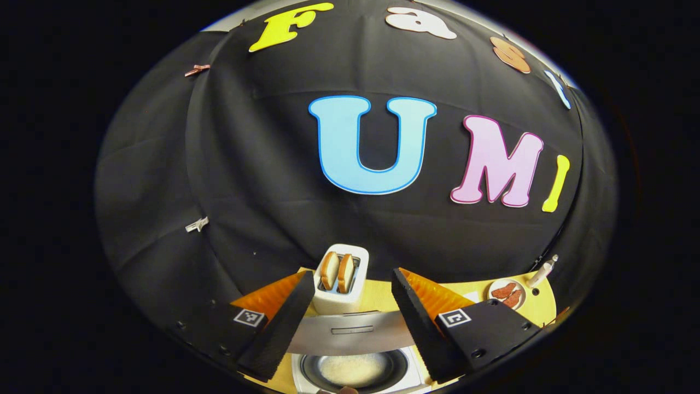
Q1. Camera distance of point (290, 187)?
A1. about 19.7 inches

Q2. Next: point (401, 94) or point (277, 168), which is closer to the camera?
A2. point (401, 94)

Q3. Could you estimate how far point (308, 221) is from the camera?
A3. about 21.4 inches

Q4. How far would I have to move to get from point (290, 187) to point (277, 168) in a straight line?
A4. about 3.1 inches

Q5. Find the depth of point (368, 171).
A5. about 17.8 inches

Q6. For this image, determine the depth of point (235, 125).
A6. about 16.3 inches

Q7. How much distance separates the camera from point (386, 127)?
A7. about 15.7 inches

